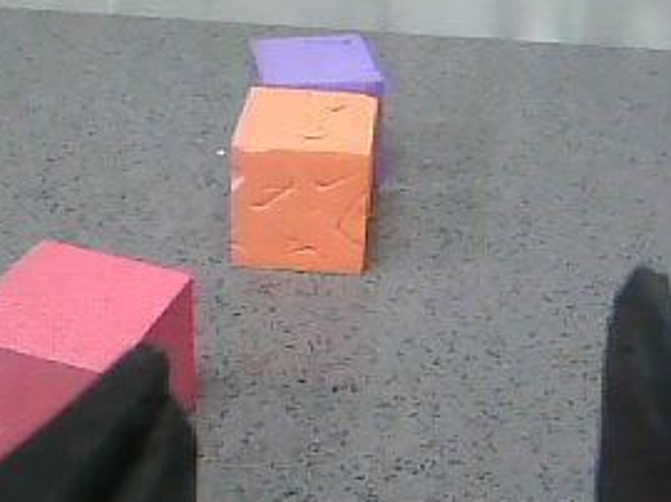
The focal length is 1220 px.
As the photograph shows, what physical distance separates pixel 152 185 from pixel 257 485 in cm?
22.2

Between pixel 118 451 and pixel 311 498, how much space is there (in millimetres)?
341

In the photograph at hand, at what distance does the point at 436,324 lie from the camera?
0.52 m

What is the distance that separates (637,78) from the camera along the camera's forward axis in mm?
741

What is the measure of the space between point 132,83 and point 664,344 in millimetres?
637

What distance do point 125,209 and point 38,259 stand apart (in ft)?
0.50

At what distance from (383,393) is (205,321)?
8.8 cm

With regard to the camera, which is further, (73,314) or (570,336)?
(570,336)

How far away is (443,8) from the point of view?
2.586ft

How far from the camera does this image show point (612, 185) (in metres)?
0.62

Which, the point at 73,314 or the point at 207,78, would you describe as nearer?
the point at 73,314

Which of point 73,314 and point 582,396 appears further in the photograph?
point 582,396

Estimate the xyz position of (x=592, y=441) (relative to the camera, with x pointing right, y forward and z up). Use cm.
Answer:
(9.6, 45.7, -7.1)

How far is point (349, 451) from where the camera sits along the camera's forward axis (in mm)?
454

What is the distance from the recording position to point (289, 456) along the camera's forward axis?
451mm

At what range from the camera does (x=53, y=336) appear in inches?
16.05

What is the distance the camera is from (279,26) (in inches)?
31.52

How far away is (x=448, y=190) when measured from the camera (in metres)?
0.62

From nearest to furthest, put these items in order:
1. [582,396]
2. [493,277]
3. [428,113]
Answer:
[582,396] → [493,277] → [428,113]

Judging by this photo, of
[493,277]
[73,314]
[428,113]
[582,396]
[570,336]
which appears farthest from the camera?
[428,113]

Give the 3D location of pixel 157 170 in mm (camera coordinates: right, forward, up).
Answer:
(-91, 630, 42)

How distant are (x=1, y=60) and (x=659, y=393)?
688mm

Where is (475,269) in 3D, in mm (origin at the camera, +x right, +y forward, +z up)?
(64, 556, -9)
